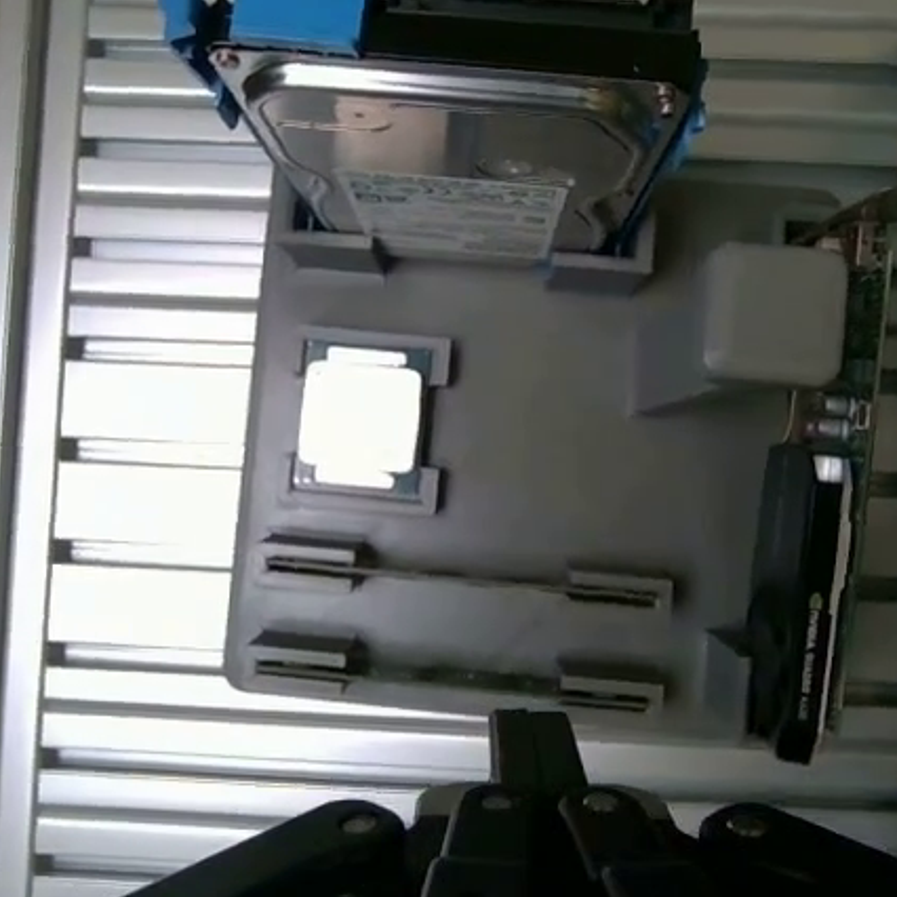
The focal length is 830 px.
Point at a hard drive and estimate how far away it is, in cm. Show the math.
Pixel: (445, 118)
Endpoints: (202, 78), (686, 145)
Apparent size = √((686 - 202)² + (145 - 78)²) = 489 px
Physical size ≈ 10.9 cm
Depth = focal length · physical size / apparent size = 830 · 10.9 / 489 = 18.5 cm
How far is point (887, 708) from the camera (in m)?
0.313
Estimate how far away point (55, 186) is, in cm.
32.9
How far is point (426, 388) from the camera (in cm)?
30.1
